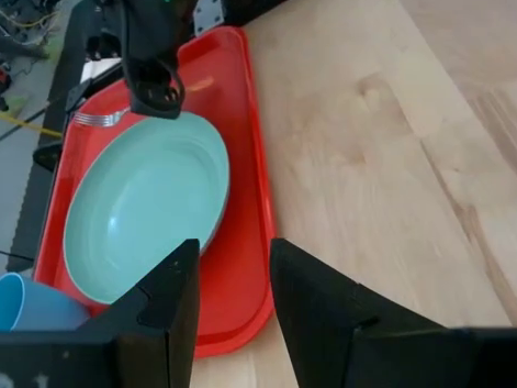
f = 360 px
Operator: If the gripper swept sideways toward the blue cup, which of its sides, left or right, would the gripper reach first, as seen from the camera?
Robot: right
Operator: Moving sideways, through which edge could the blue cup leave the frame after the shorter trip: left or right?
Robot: left
